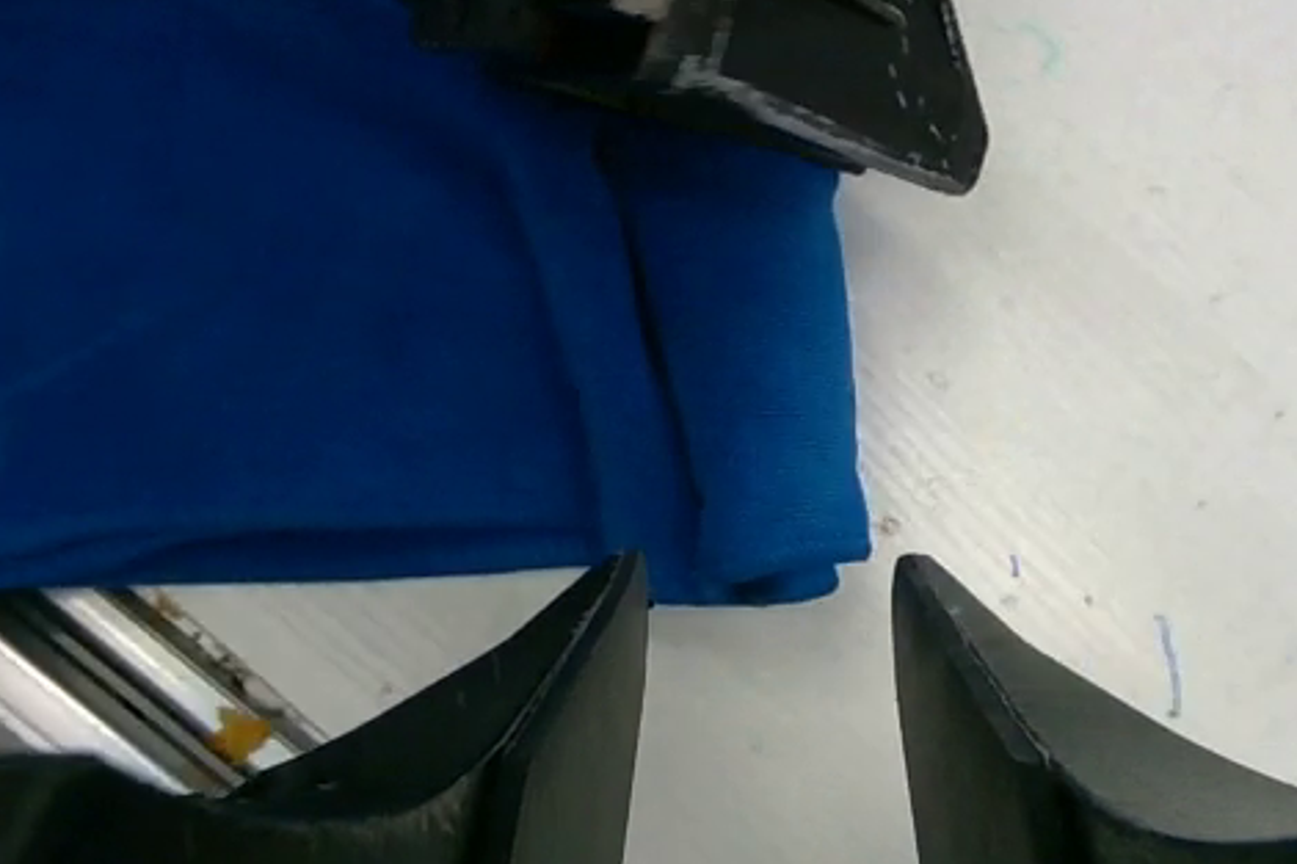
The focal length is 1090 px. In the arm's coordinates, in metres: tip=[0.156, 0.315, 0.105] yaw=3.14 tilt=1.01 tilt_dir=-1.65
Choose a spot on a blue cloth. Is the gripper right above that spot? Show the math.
Blue cloth: pixel (255, 293)
Going straight down, the gripper lands at: (730, 585)
Error right in the picture ≈ -0.098 m
Error up in the picture ≈ 0.060 m
Picture right, in the arm's axes = (cos(yaw), sin(yaw)) = (cos(3.14), sin(3.14)) = (-1.000, 0.002)
Picture up, in the arm's axes = (-sin(yaw), cos(yaw)) = (-0.002, -1.000)
Move = error right · picture right + error up · picture up = -0.098 · (-1.000, 0.002) + 0.060 · (-0.002, -1.000) = (0.098, -0.060) m
Target = tip + move = (0.156, 0.315) + (0.098, -0.060) = (0.254, 0.255) m
Distance to move = √(0.098² + (-0.060)²) = 0.115 m
Lined up (within 0.02 m)? 0.115 ≥ 0.02, so no
